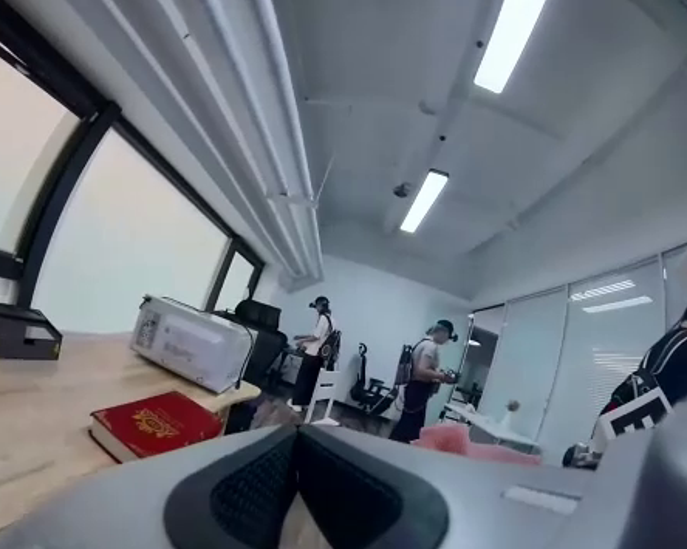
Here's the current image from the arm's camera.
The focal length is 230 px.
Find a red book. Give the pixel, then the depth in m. x=157, y=424, 0.31 m
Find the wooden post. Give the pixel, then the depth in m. not in view
